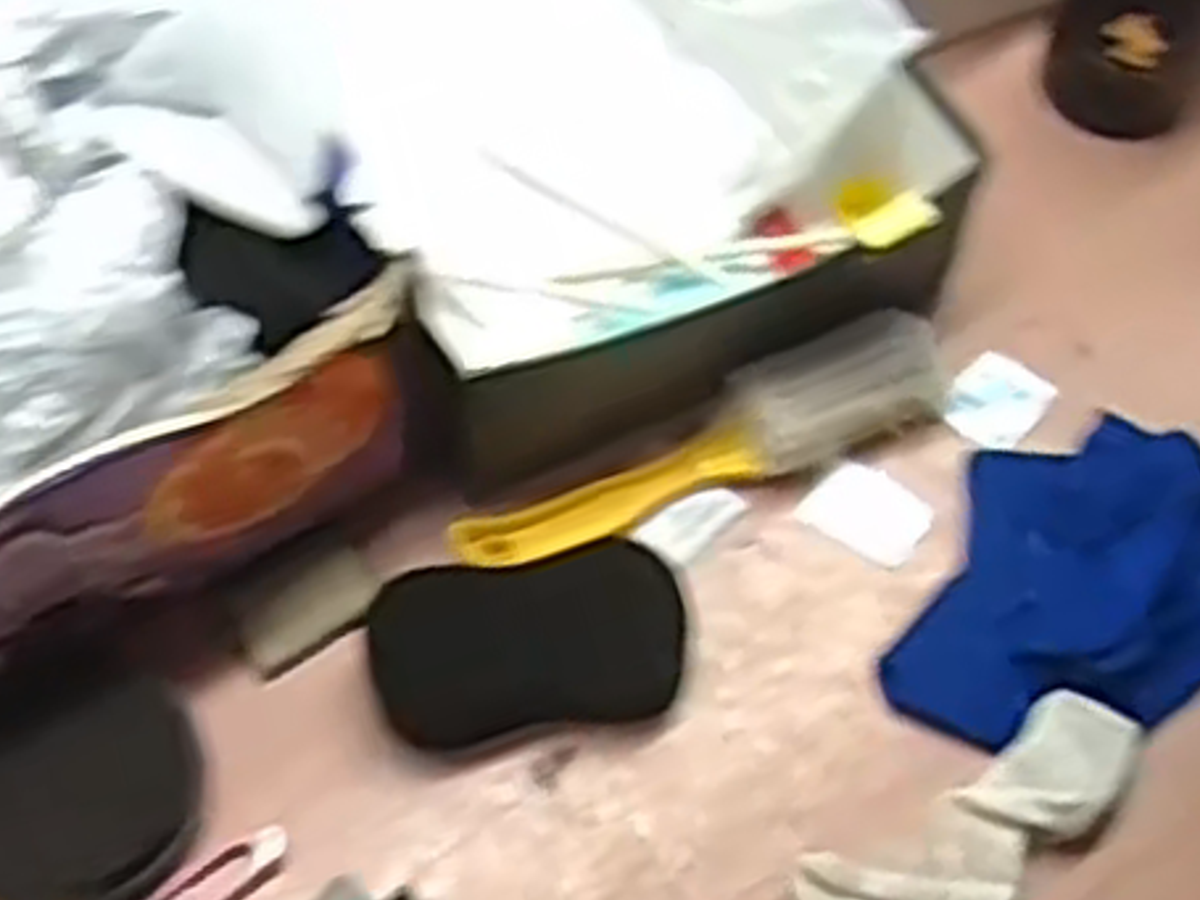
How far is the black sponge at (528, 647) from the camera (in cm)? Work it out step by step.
Edges: (367, 673), (689, 623)
Physical size ≈ 12.8 cm
Apparent size = √((689 - 367)² + (673 - 623)²) = 326 px
Focal length ≈ 1780 px
Depth = focal length · physical size / apparent size = 1780 · 12.8 / 326 = 69.9 cm
